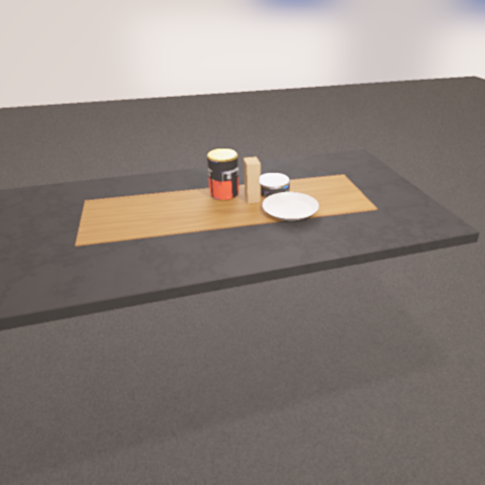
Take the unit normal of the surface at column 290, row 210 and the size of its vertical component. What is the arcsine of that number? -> 90 degrees.
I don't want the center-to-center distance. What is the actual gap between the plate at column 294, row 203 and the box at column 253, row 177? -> 20mm.
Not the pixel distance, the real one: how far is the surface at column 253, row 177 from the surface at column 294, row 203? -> 121mm.
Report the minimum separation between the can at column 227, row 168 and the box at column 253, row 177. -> 16mm.
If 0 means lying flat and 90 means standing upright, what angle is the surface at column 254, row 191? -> 90 degrees.
